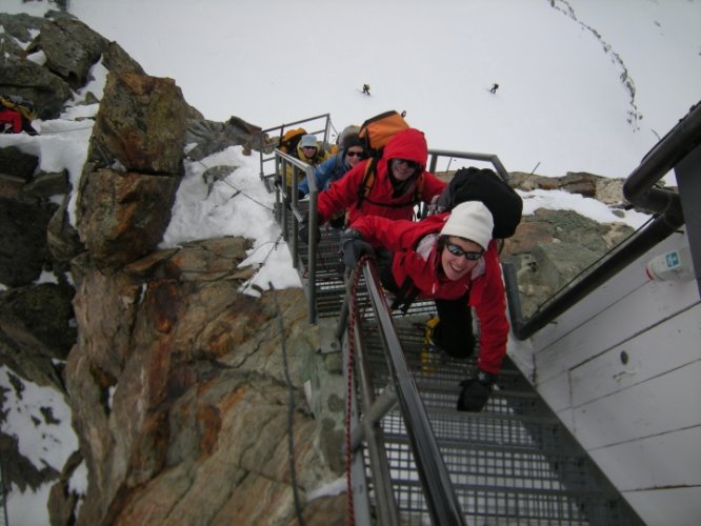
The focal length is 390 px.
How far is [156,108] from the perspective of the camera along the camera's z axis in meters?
6.43

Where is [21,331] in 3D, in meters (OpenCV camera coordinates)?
(-6.77, 1.42, 8.06)

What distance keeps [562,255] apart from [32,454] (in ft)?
38.1

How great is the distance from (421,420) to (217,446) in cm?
305

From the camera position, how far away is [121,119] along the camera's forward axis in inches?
238

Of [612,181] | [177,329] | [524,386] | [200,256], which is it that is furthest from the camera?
[612,181]

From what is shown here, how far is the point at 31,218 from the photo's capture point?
772cm

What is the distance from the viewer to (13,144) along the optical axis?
716cm

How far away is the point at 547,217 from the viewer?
17.4 ft

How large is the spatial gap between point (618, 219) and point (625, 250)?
3802mm

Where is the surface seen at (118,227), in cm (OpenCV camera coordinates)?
(-340, -52, 573)

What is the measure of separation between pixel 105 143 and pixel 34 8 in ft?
49.8

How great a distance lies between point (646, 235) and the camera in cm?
222

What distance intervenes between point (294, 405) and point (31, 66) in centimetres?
1205

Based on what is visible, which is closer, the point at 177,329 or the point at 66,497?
the point at 177,329

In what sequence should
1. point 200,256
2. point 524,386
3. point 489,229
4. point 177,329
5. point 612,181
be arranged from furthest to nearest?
point 612,181 > point 200,256 > point 177,329 > point 524,386 > point 489,229

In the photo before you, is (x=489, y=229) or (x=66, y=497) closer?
(x=489, y=229)

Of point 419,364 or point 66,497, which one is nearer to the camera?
point 419,364

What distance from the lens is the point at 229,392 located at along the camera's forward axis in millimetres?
3938

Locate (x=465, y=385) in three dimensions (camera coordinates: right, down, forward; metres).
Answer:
(0.78, 0.83, 2.64)

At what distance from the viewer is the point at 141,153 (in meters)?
6.27

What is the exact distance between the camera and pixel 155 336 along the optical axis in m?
5.03

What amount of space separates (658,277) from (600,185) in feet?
20.0
